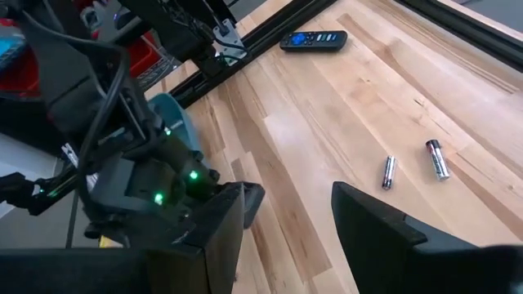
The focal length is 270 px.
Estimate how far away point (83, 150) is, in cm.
23.1
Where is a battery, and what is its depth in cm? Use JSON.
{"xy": [433, 145], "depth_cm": 32.6}
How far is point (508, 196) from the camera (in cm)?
27.6
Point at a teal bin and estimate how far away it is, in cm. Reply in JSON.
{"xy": [173, 118], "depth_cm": 56.7}
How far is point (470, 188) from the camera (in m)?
0.296
